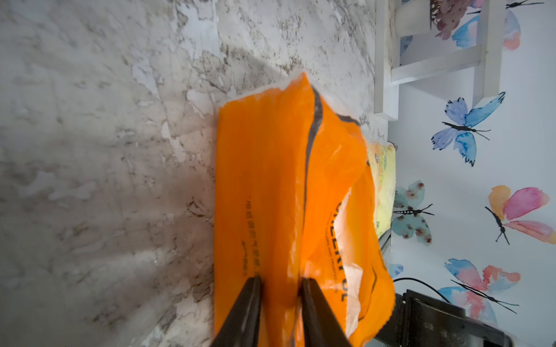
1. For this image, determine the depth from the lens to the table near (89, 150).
3.0 inches
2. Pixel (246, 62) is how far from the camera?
5.3 inches
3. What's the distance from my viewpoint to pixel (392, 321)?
9.1 inches
